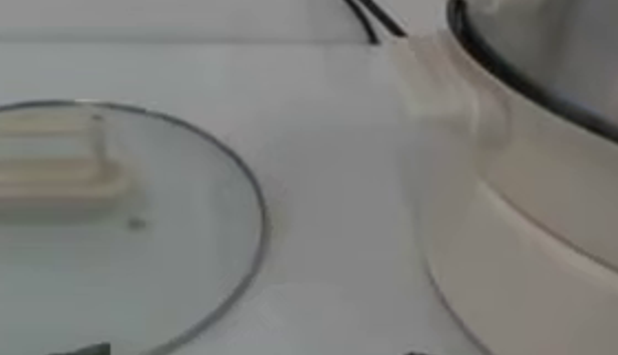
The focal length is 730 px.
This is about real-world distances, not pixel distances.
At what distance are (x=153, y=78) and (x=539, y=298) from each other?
36.7cm

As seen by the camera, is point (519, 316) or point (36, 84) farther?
point (36, 84)

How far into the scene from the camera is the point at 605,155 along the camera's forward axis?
0.280m

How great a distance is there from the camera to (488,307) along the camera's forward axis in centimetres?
35.2

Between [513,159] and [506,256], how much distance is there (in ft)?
0.149

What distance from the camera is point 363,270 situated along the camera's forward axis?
41.0 cm

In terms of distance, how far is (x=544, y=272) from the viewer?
1.050 feet

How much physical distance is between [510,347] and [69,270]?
0.742ft

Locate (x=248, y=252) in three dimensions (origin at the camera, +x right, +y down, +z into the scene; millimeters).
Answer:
(-35, 42, 409)

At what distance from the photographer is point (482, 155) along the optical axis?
1.097 ft

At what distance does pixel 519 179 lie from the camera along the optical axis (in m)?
0.321

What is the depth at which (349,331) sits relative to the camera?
1.211ft

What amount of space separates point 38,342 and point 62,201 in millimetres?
114

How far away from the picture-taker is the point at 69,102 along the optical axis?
53.5 cm

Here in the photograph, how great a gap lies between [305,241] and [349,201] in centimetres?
5.3

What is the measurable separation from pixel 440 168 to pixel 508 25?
0.093 m

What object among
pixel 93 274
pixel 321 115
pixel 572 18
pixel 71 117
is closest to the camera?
pixel 572 18

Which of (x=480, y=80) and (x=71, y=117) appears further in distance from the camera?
(x=71, y=117)

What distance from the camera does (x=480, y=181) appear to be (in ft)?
1.134

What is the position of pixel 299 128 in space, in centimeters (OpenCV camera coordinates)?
(-0.9, -3.5, 53.4)

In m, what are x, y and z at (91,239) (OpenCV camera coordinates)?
(-0.125, 0.035, 0.405)

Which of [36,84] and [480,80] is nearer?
[480,80]

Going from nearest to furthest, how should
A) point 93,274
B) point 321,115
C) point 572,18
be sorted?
point 572,18 < point 93,274 < point 321,115
